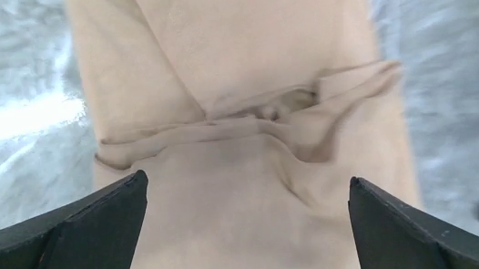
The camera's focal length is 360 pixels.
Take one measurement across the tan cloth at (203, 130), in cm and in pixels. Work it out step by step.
True span ≈ 23.7 cm
Opposite edges: (98, 151), (398, 92)
Span in the image = √((398 − 98)² + (151 − 92)²) = 306 px
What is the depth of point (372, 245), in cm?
11.7
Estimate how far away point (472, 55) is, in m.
0.355
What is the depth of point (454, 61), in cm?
34.7
